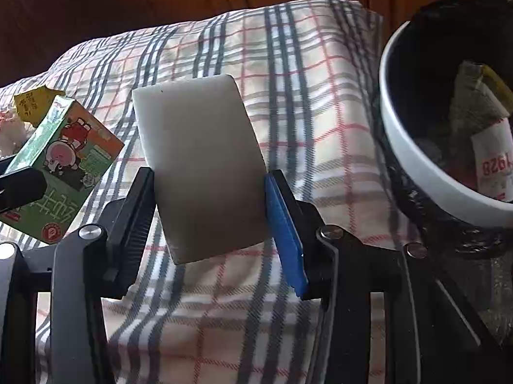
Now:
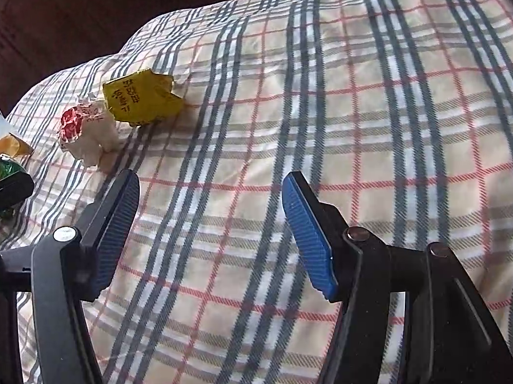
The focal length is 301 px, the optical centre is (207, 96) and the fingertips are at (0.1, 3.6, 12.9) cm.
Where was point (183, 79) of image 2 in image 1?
[72, 94]
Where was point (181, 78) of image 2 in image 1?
[71, 93]
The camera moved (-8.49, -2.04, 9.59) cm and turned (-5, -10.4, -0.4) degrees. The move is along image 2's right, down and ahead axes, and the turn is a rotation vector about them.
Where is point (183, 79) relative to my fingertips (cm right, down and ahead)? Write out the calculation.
Match in image 1: (72, 94)
Lens distortion: too large to triangulate
Depth by eye ≈ 29.2 cm
Right of the camera = (x - centre x) × depth / focal length = (183 - 207) × 29.2 / 301 = -2.3 cm
Down from the camera = (y - centre y) × depth / focal length = (79 - 96) × 29.2 / 301 = -1.6 cm
Offset = (right, down, depth) - fingertips = (-2.3, -1.6, 29.2) - (0.1, 3.6, 12.9) = (-2.4, -5.2, 16.3) cm
Between the fingers? no
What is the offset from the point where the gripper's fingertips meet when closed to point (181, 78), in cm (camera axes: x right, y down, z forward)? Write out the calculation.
Match in image 1: (71, 93)
Lens distortion: too large to triangulate
Depth by eye ≈ 29.4 cm
Right of the camera = (x - centre x) × depth / focal length = (181 - 207) × 29.4 / 301 = -2.5 cm
Down from the camera = (y - centre y) × depth / focal length = (78 - 96) × 29.4 / 301 = -1.8 cm
Offset = (right, down, depth) - fingertips = (-2.5, -1.8, 29.4) - (0.1, 3.6, 12.9) = (-2.6, -5.4, 16.5) cm
Between the fingers? no
